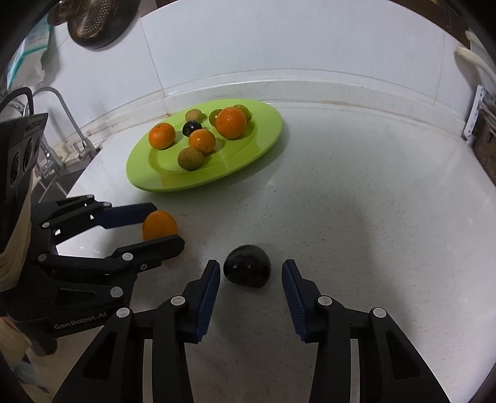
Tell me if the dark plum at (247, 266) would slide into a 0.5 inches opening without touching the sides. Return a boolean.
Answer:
false
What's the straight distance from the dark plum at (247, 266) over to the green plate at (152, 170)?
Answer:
6.8 inches
